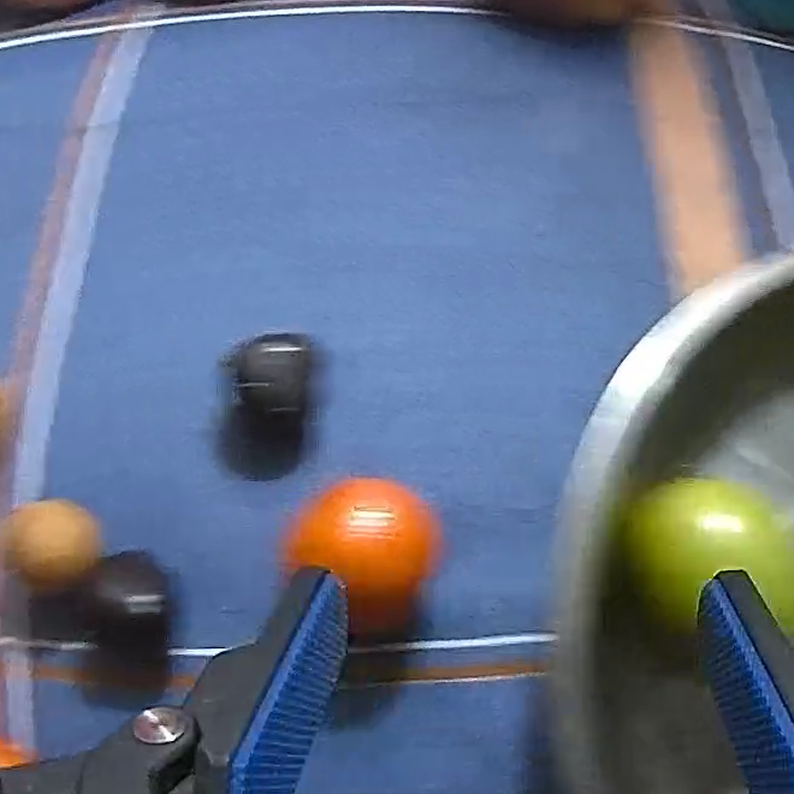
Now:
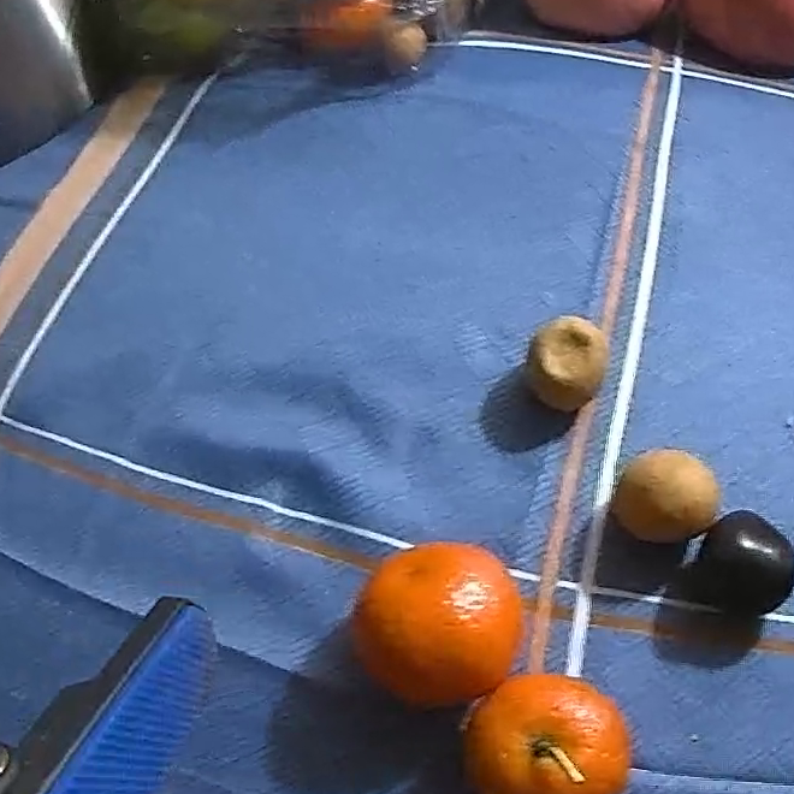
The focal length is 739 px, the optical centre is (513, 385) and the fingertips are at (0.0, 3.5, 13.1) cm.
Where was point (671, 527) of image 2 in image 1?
[47, 582]
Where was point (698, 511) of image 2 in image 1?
[57, 565]
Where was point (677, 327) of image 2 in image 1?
[99, 338]
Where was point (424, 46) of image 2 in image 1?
out of view
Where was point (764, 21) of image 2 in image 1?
out of view
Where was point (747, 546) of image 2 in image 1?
[107, 596]
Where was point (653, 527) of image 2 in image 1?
[38, 582]
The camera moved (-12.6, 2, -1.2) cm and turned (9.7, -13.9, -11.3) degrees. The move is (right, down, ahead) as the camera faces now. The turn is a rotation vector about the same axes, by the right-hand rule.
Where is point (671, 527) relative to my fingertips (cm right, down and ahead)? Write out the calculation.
Same point in image 1: (47, 582)
Lens distortion: too large to triangulate
Depth by eye ~ 18.0 cm
Right of the camera ~ 4.0 cm
Down from the camera ~ 3.6 cm
Offset = (right, down, depth) - fingertips = (4.0, 3.6, 18.0) - (0.0, 3.5, 13.1) = (4.0, 0.1, 4.9) cm
Is that point where the fingertips would close? no
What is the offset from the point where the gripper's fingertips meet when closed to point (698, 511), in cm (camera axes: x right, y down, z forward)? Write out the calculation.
Same point in image 1: (57, 565)
Lens distortion: too large to triangulate
Depth by eye ~ 17.8 cm
Right of the camera ~ 4.6 cm
Down from the camera ~ 3.2 cm
Offset = (right, down, depth) - fingertips = (4.6, 3.2, 17.8) - (0.0, 3.5, 13.1) = (4.6, -0.3, 4.7) cm
Is that point where the fingertips would close? no
